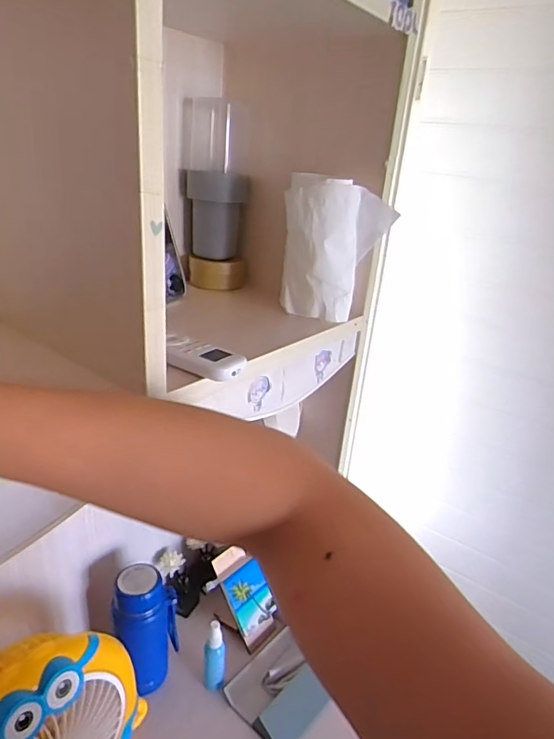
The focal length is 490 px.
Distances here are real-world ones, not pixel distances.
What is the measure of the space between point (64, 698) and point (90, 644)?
0.193ft

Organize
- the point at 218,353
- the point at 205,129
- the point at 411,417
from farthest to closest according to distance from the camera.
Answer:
1. the point at 411,417
2. the point at 205,129
3. the point at 218,353

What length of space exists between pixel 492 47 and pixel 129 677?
1.399 metres

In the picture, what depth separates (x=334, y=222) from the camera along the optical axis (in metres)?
0.542

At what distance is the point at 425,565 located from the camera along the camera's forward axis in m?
0.273

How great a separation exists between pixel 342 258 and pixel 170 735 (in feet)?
2.296

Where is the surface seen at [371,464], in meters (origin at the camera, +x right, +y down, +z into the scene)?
(0.352, 0.354, 1.846)

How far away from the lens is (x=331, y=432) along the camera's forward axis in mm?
703

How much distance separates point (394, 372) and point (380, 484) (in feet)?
1.605

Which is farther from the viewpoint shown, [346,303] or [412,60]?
[412,60]

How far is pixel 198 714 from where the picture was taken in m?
0.731

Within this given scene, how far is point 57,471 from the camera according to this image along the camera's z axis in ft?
0.813

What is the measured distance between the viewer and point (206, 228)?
0.661 m

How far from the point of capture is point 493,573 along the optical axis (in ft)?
5.134

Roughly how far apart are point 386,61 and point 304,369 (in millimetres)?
336

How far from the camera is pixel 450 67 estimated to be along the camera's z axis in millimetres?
1245

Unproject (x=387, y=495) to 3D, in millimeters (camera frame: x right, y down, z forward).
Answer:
(394, 450, 1763)

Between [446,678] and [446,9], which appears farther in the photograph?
[446,9]

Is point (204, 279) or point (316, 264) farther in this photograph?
point (204, 279)

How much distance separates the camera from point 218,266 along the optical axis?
674mm

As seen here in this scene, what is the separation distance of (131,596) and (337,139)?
2.161 ft

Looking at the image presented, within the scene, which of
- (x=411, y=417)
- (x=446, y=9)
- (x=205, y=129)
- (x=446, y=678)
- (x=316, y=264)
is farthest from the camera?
(x=411, y=417)

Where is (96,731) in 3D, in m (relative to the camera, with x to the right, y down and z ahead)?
(-0.216, 0.433, 0.592)
